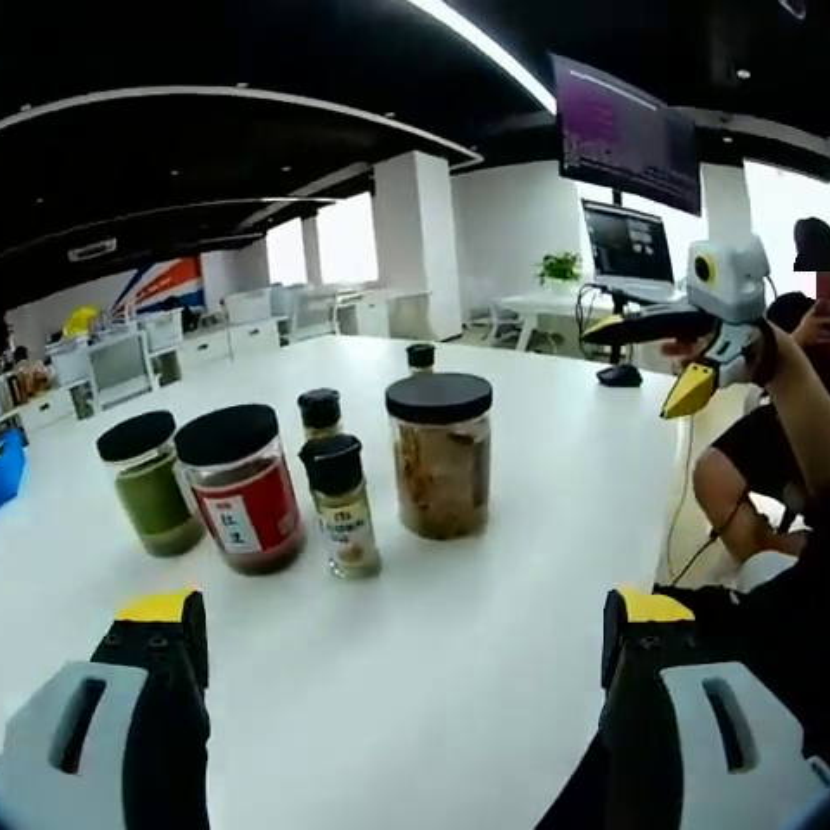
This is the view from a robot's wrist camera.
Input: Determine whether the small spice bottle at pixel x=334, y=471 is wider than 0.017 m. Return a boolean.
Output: true
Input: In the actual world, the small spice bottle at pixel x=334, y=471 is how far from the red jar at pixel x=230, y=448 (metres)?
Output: 0.075 m
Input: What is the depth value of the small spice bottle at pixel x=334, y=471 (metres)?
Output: 0.227 m
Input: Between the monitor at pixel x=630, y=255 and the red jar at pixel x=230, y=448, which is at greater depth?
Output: the monitor
